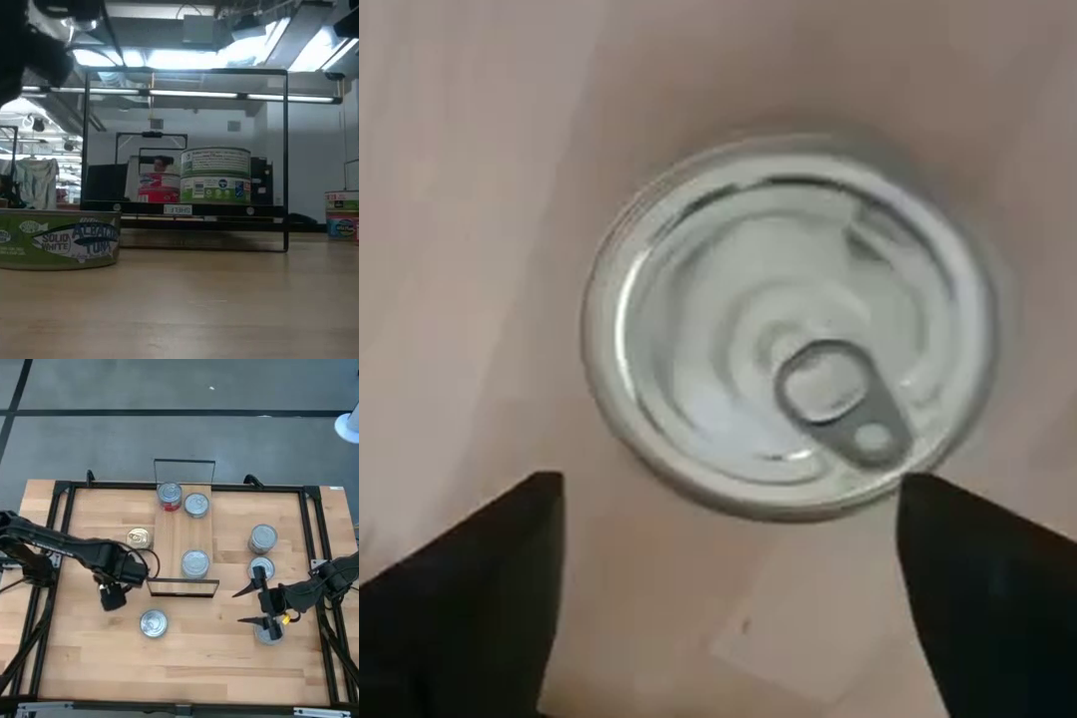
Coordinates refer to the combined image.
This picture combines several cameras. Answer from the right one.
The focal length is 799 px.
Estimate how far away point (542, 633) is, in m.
0.093
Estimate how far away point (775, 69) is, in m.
0.180
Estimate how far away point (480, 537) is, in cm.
8.2
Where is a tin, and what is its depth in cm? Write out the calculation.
Position in the image: (797, 323)
Endpoints: (649, 466), (920, 195)
Apparent span = √((920 − 649)² + (466 − 195)²) = 383 px
Actual span ≈ 8.1 cm
Depth = focal length × actual span / apparent span = 799 × 8.1 / 383 = 16.9 cm
